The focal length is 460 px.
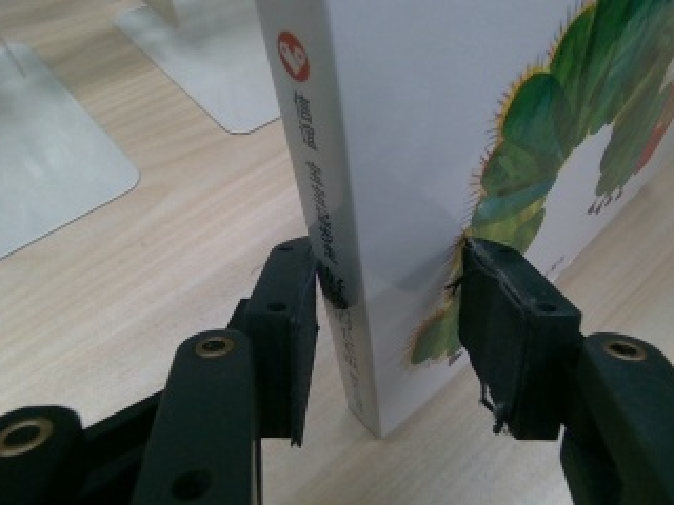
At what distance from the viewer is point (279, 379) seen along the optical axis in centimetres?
7.3

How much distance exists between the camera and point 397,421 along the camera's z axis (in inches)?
5.64

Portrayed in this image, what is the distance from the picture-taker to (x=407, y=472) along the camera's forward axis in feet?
0.457

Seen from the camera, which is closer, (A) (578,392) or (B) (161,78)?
(A) (578,392)

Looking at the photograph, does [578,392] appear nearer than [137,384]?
Yes

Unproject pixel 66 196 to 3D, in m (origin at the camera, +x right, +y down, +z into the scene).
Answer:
(-0.114, -0.024, 0.196)

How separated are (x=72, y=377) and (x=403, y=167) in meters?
0.139

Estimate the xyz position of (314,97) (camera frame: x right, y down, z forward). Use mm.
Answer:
(-3, -21, 62)

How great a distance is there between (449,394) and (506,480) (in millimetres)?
30

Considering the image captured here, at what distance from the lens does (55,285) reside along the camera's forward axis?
173 millimetres

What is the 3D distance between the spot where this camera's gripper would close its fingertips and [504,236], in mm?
31

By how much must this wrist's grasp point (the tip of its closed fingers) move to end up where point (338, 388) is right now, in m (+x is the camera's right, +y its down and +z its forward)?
(-0.013, 0.038, 0.040)

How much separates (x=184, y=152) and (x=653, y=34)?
182 mm

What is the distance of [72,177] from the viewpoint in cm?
20.2

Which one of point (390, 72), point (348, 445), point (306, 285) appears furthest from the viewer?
point (348, 445)

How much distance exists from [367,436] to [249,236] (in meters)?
0.090

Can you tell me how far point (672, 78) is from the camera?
0.526ft

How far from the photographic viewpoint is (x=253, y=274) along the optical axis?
17.8cm

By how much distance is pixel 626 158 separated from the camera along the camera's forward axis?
0.548 ft

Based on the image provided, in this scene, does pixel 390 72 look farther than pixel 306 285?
No

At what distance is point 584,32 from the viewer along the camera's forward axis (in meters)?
0.089

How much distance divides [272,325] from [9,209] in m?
0.176

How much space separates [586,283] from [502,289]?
0.401 ft

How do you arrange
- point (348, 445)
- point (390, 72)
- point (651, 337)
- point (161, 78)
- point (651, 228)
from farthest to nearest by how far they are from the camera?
1. point (161, 78)
2. point (651, 228)
3. point (651, 337)
4. point (348, 445)
5. point (390, 72)

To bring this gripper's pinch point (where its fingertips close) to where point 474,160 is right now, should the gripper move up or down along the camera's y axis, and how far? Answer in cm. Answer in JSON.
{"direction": "up", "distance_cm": 2.5}

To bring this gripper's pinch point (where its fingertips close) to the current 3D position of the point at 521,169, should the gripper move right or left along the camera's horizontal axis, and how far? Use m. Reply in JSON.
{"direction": "right", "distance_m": 0.027}

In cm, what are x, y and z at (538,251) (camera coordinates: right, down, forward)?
(6.6, 0.0, 14.9)
